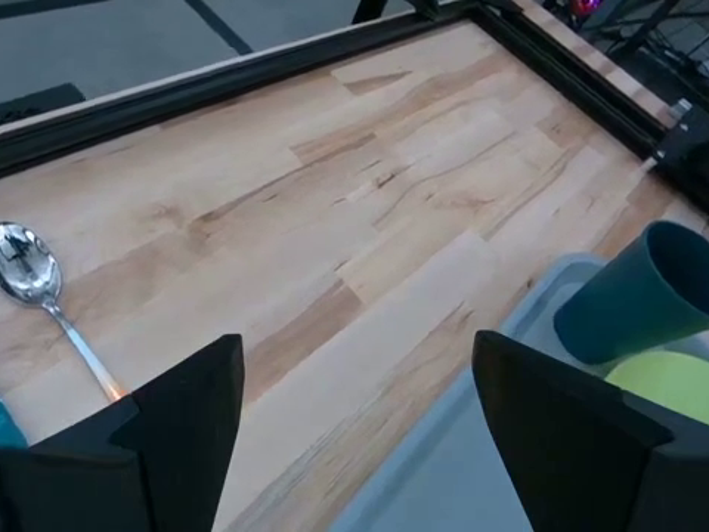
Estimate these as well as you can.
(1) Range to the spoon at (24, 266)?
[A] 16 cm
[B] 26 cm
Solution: [B] 26 cm
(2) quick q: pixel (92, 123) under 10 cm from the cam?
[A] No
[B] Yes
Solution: [A] No
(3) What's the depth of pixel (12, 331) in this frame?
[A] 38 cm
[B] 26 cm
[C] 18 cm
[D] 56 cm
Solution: [B] 26 cm
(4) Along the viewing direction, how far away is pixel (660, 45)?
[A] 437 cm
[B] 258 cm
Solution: [B] 258 cm
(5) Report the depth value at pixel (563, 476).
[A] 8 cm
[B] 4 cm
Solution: [A] 8 cm
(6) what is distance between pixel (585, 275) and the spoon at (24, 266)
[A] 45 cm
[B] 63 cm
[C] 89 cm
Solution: [A] 45 cm
